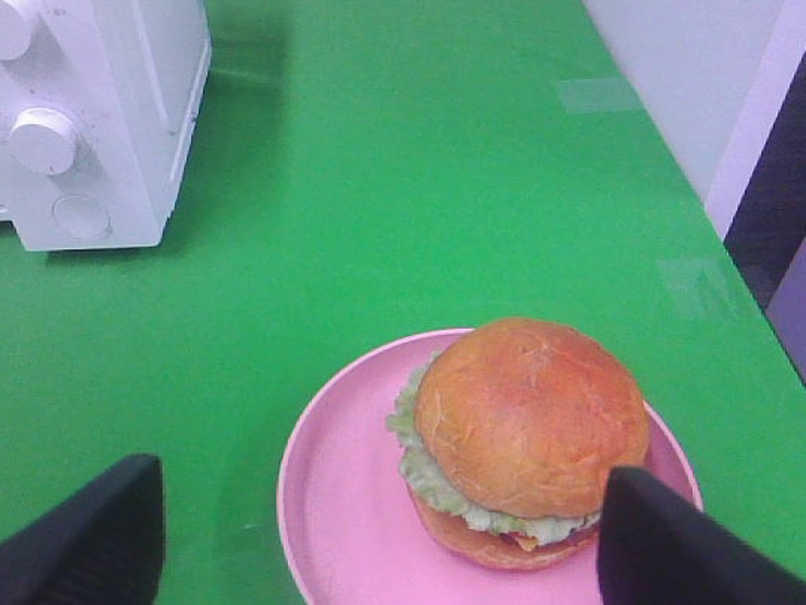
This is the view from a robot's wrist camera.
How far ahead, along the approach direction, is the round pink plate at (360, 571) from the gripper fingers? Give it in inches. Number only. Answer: 7.8
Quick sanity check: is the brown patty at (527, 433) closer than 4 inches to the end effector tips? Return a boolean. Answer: false
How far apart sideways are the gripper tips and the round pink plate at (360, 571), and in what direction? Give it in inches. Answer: left: 0.4
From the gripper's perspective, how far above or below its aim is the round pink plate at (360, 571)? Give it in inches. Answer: down: 6.9
